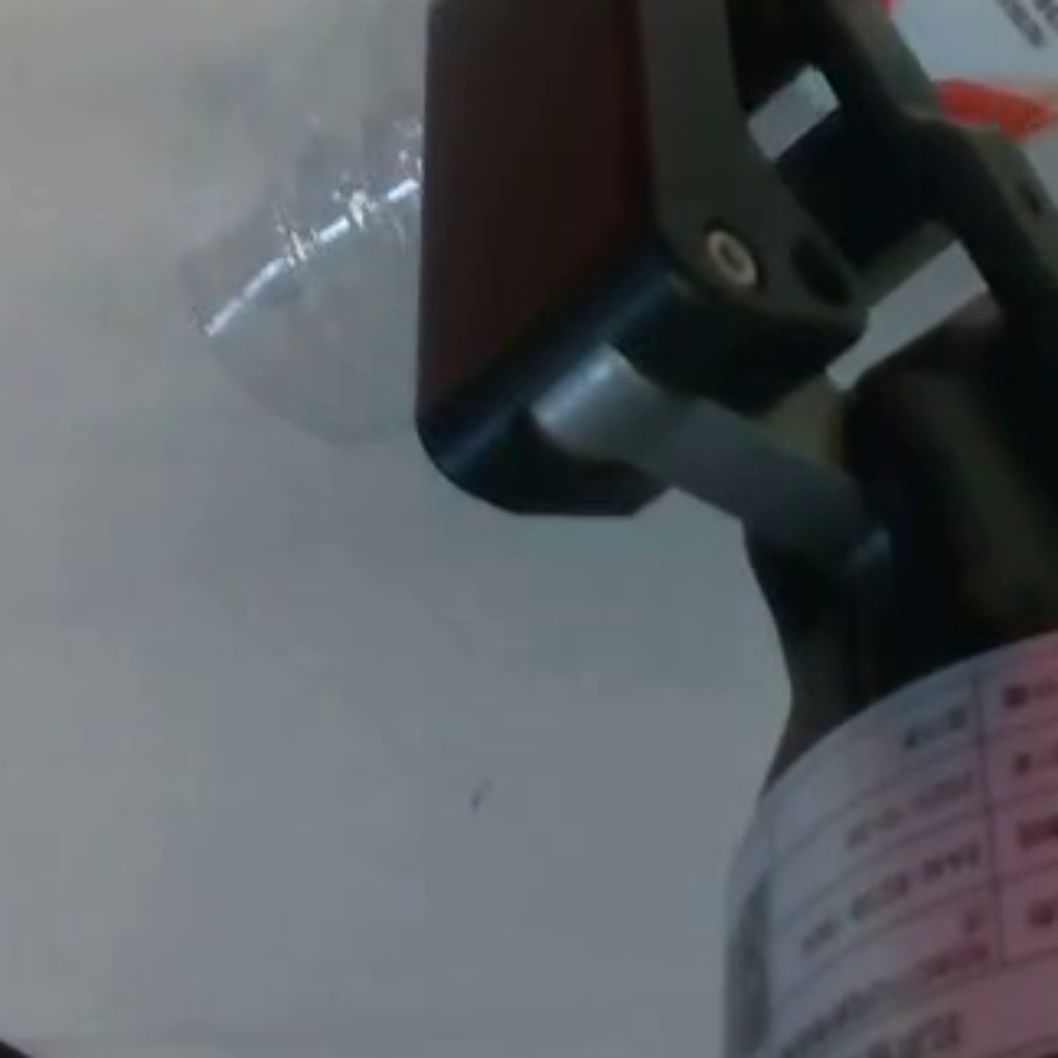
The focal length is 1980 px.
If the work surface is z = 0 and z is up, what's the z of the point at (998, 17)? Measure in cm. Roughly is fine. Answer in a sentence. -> Measured up from the work surface, the point at (998, 17) is at 6 centimeters.
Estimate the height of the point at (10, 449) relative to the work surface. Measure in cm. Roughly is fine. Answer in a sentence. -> The point at (10, 449) is 0 centimeters above the work surface.
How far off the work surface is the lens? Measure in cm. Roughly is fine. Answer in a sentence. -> The camera is 26 centimeters above the work surface.
